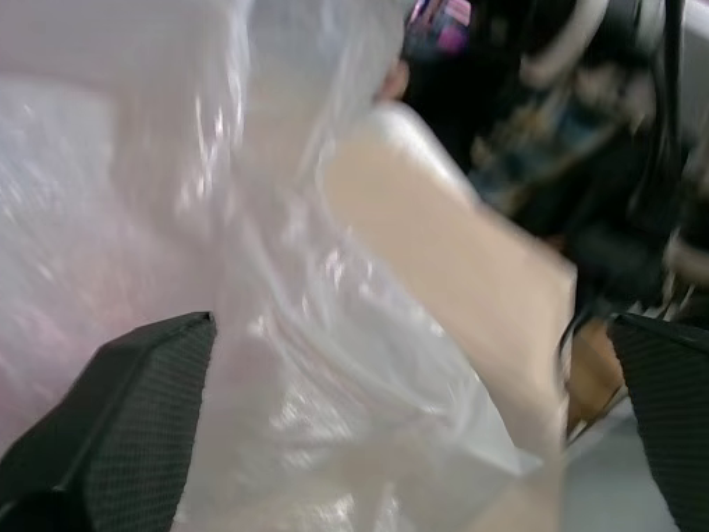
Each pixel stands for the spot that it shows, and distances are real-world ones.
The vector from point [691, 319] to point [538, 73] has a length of 16.1 centimetres.
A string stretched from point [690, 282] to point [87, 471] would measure 30.8 centimetres.
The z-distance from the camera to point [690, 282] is 28.6 centimetres.
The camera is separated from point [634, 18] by 22.5 centimetres.
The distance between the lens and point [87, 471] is 5.6 centimetres.
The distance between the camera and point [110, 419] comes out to 6.1 centimetres.
